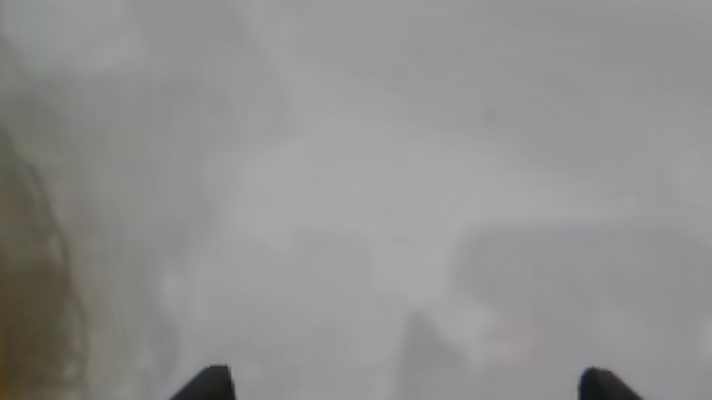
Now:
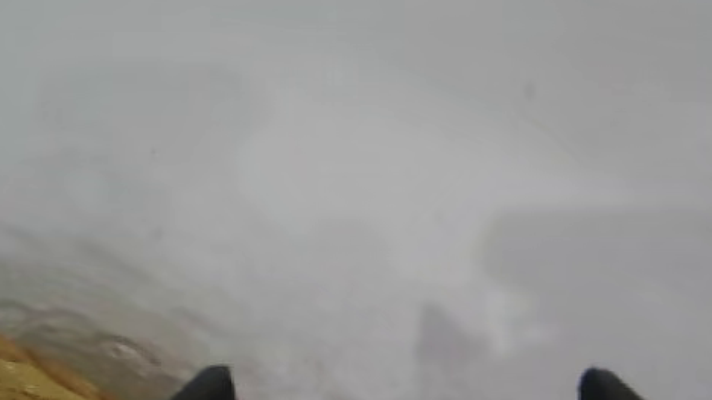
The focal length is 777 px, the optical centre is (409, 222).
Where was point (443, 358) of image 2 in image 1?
[417, 371]
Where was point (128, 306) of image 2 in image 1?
[95, 319]
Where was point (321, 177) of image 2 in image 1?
[295, 188]
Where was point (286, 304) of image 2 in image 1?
[258, 317]
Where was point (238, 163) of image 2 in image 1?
[209, 174]
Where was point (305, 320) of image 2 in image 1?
[277, 333]
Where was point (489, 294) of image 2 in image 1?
[463, 306]
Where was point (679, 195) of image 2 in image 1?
[652, 208]
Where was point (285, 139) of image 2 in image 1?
[258, 149]
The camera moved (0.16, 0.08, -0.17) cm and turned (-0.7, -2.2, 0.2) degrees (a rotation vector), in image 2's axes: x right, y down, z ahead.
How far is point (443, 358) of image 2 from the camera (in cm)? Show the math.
Same point in image 1: (417, 371)
Lens distortion: small
Without the rotation = (417, 371) rotated by (0.7, 2.2, -0.2) degrees = (447, 361)
Parallax in x = 447 − 443 = 4 px, too small to triangulate
Depth by eye ≈ 27.3 cm
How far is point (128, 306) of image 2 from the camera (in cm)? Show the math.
Same point in image 1: (95, 319)
Lens distortion: small
Without the rotation = (95, 319) rotated by (0.7, 2.2, -0.2) degrees = (130, 309)
Parallax in y = 309 − 306 = 3 px, too small to triangulate
Depth by eye ≈ 30.9 cm
